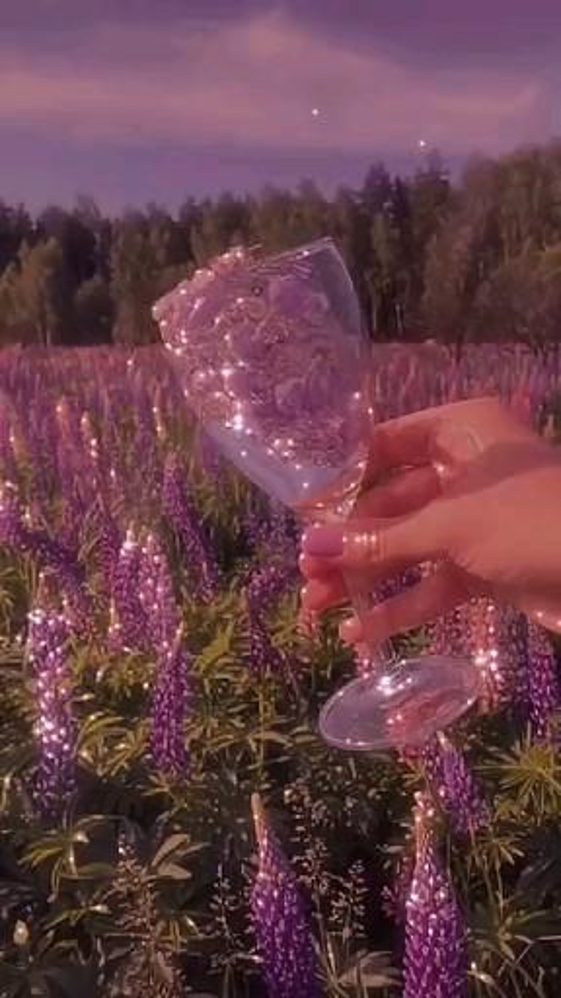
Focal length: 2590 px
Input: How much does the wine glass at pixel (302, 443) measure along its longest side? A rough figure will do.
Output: Roughly 19 cm.
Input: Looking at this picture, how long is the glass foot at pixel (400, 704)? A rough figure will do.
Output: Roughly 7 cm.
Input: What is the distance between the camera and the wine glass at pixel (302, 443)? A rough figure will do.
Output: Roughly 92 cm.
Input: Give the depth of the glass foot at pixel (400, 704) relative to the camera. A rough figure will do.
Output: Roughly 104 cm.
